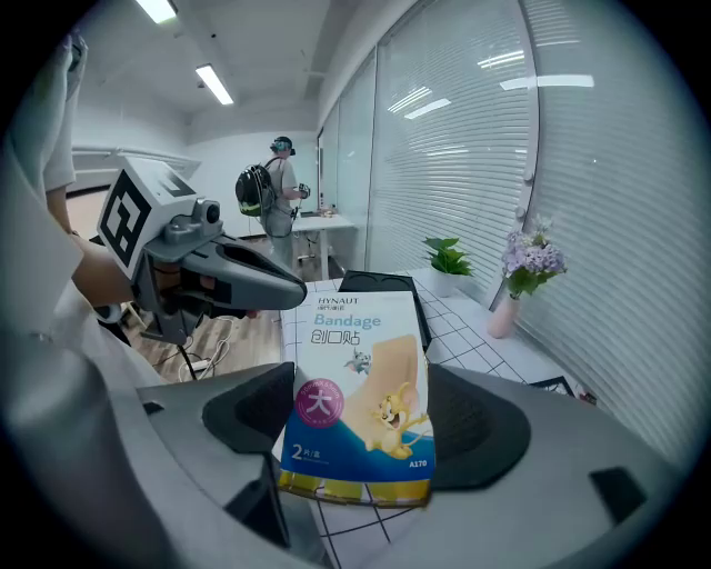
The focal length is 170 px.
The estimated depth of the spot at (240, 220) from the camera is 3.44 m.
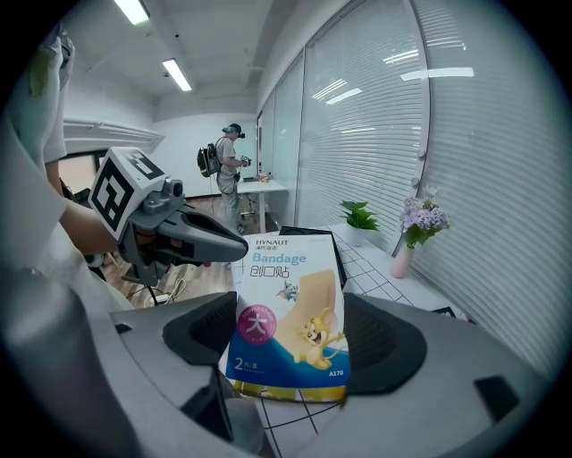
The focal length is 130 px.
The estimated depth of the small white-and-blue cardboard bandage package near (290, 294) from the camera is 0.10 m.
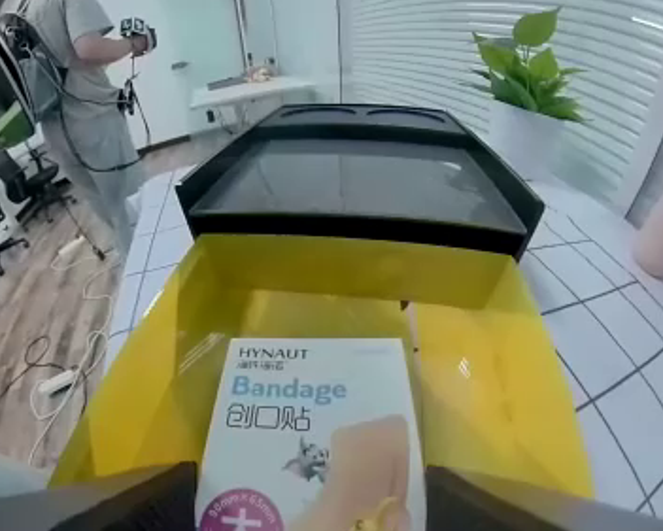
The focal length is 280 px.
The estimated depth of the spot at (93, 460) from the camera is 0.07 m.
